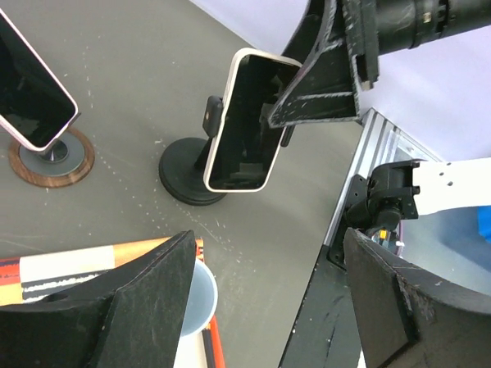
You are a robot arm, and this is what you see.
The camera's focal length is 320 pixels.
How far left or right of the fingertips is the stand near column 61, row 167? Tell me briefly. 265mm to the left, roughly.
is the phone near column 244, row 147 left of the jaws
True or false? True.
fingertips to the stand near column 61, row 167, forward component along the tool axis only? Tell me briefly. Roughly 206mm.
